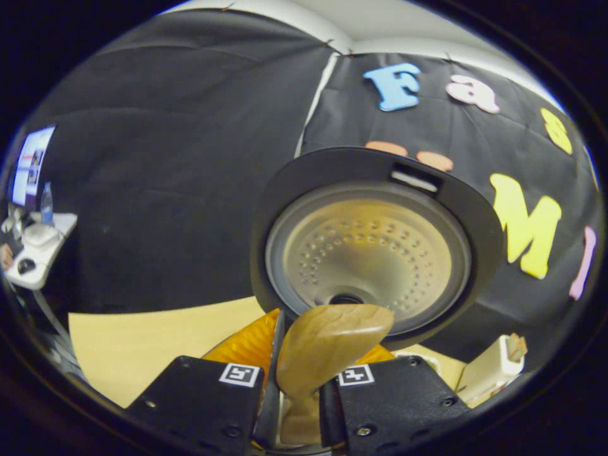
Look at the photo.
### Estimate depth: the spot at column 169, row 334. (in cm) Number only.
38.9

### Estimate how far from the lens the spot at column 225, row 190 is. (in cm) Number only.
75.0

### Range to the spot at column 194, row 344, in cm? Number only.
39.2

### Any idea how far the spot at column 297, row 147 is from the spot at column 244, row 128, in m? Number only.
0.249

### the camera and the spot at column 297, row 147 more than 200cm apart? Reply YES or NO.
NO

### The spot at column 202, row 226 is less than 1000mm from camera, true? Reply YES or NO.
YES

